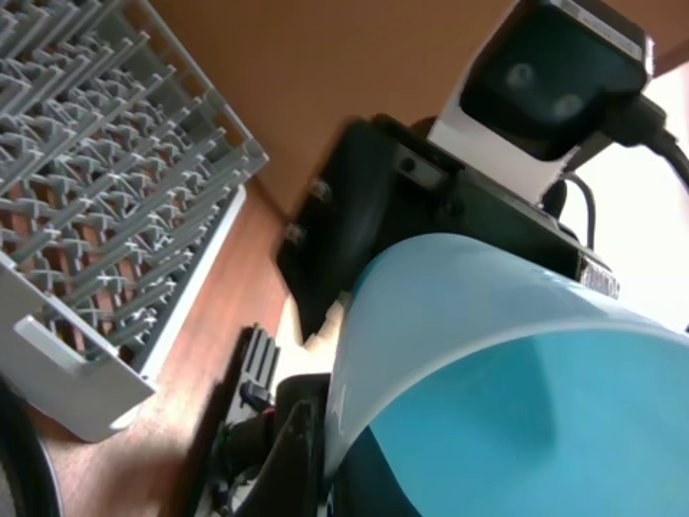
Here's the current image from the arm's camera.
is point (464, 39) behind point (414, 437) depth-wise yep
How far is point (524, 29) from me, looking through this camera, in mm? 151 mm
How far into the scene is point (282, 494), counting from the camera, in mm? 60 mm
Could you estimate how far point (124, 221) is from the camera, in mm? 530 mm
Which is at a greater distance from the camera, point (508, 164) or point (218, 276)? point (218, 276)
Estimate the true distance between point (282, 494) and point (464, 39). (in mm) 766 mm
